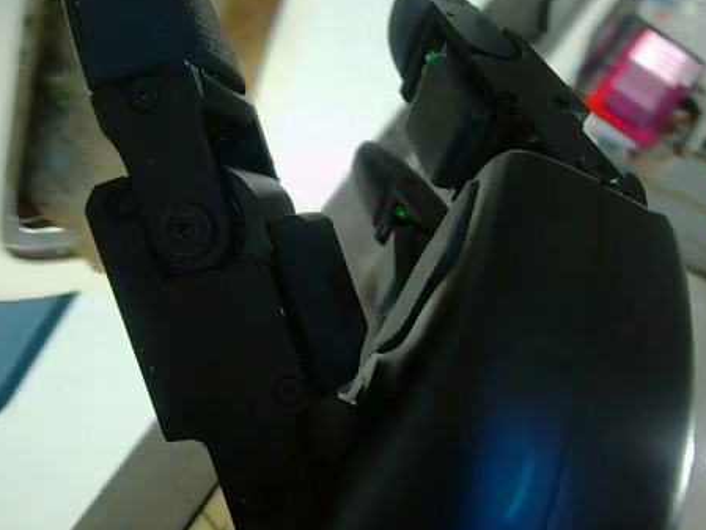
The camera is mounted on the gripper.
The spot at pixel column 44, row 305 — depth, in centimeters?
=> 38.9 centimeters
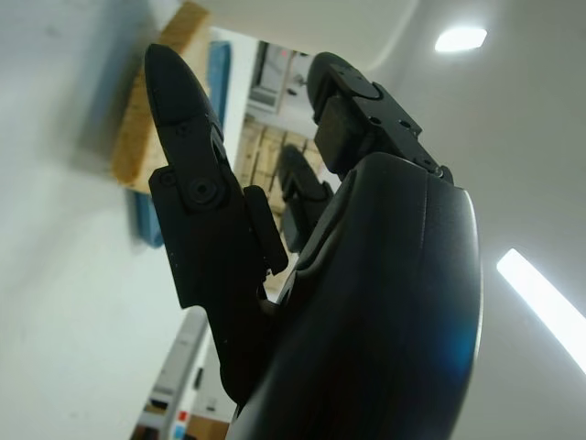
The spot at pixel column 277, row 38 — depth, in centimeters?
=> 23.0 centimeters
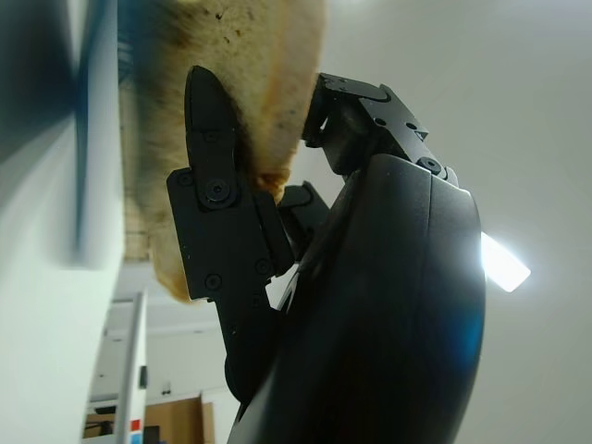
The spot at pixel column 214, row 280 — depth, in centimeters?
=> 7.4 centimeters
